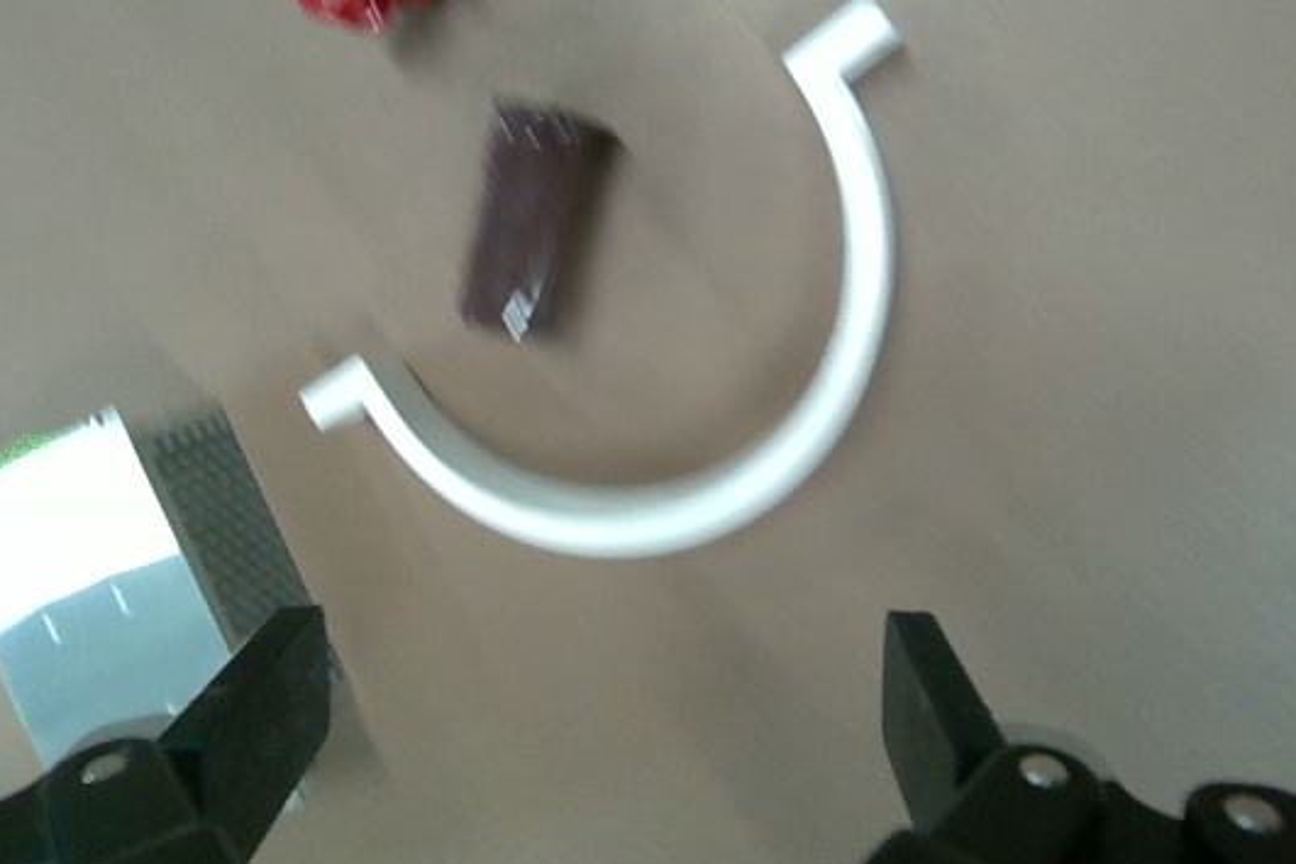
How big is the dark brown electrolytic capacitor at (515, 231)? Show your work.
Real size ≈ 6.4 cm
Endpoints: (481, 324), (561, 109)
Apparent size = √((561 - 481)² + (324 - 109)²) = 229 px
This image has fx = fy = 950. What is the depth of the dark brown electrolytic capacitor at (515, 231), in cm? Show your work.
Distance = focal length · real size / apparent size = 950 · 6.4 / 229 = 26.6 cm
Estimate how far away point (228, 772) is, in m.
0.117
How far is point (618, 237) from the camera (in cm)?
27.4
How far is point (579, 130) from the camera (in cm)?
25.9
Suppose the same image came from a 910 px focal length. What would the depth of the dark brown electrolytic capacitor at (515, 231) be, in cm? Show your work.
Distance = focal length · real size / apparent size = 910 · 6.4 / 229 = 25.4 cm
